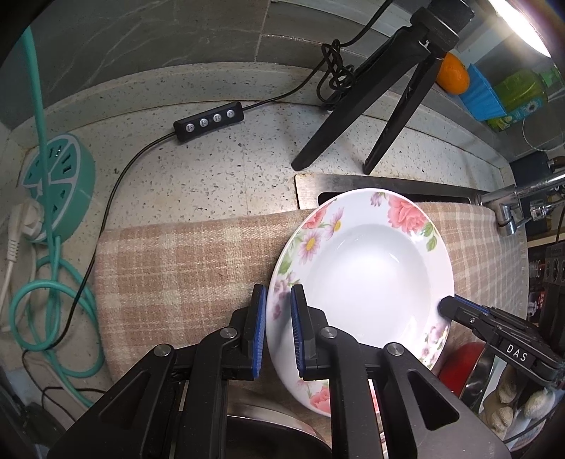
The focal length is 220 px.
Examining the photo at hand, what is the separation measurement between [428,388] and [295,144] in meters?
0.224

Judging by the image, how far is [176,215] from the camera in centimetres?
17.3

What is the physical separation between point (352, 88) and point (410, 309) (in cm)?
18.9

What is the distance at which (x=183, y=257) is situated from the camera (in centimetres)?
14.1

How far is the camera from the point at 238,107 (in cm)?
18.6

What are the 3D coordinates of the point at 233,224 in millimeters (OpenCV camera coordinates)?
(-33, -8, 156)

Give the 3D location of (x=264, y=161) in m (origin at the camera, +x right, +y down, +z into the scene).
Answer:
(-0.014, -0.071, 0.201)

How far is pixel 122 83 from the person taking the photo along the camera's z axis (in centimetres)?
13.5

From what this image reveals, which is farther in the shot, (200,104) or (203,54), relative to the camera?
(200,104)

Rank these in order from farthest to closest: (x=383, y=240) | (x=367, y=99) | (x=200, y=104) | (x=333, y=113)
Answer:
(x=200, y=104) > (x=383, y=240) > (x=333, y=113) > (x=367, y=99)

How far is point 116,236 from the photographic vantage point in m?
0.132

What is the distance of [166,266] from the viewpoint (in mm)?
136

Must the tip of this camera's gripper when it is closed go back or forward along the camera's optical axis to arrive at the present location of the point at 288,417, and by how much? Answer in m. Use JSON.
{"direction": "back", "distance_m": 0.050}

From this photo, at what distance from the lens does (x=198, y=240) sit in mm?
146

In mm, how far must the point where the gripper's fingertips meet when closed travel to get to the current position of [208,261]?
53

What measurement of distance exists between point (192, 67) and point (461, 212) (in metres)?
0.372

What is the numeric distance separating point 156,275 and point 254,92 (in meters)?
0.199

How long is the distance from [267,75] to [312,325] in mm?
220

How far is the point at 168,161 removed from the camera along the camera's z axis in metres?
0.179

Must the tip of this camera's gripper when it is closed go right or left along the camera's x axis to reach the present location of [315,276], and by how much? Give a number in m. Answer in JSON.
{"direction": "right", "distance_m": 0.025}

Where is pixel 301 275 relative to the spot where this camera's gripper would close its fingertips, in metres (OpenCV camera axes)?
(0.014, -0.008, 0.007)

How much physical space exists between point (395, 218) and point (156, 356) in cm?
18.3

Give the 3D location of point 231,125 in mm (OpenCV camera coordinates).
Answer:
(-49, -113, 200)

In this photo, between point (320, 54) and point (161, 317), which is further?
point (320, 54)

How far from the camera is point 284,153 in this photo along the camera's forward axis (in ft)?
0.683

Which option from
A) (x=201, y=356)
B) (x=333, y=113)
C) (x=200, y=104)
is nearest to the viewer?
(x=201, y=356)

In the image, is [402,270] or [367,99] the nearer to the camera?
[367,99]
